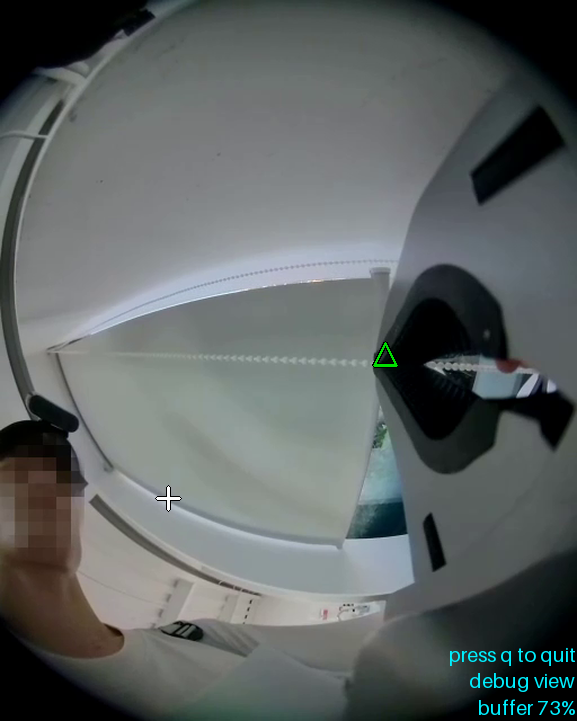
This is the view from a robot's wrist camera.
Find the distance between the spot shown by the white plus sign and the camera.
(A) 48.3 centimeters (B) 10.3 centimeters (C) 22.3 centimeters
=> A
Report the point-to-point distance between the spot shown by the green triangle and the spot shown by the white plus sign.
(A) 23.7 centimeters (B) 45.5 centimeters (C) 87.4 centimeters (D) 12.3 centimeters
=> C
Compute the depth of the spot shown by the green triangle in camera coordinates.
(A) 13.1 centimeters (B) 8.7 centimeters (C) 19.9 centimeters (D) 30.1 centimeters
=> B
